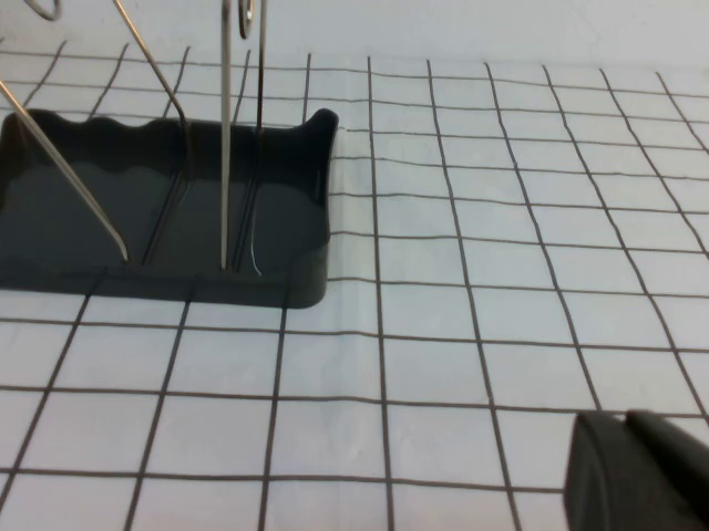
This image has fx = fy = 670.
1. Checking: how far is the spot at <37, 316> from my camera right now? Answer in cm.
Estimated at 33.1 cm.
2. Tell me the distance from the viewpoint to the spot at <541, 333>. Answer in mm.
It's about 347 mm away.
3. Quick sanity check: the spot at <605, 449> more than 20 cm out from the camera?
no
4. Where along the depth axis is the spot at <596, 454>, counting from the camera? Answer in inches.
It's 4.0 in away.
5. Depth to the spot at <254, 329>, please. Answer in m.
That's 0.335 m.
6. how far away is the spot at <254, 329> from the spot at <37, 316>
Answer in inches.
About 4.1 in, straight-line.
